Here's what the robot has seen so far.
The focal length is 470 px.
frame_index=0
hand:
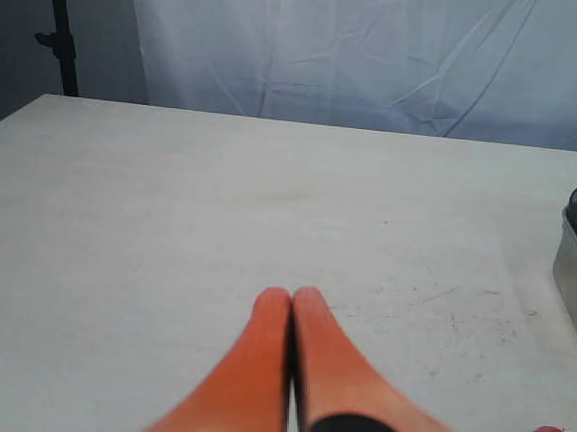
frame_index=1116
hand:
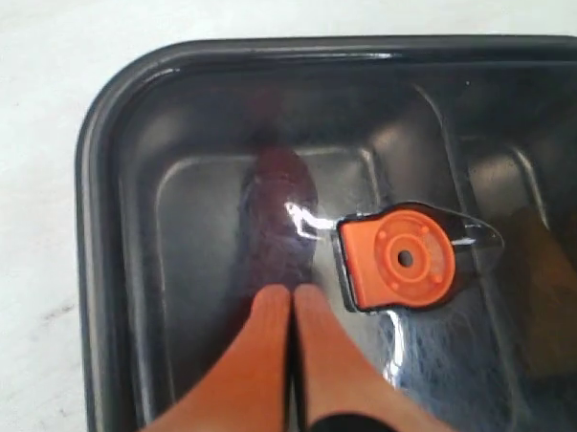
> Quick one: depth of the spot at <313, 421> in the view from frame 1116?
0.066 metres
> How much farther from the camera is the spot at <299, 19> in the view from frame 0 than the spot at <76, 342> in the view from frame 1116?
0.498 metres
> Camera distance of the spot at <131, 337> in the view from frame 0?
0.338 metres
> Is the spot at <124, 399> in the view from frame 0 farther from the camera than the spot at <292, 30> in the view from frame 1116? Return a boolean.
True
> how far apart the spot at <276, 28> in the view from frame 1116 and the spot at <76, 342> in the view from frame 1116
0.154 metres
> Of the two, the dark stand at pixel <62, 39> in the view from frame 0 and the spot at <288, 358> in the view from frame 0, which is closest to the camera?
The spot at <288, 358> in the view from frame 0
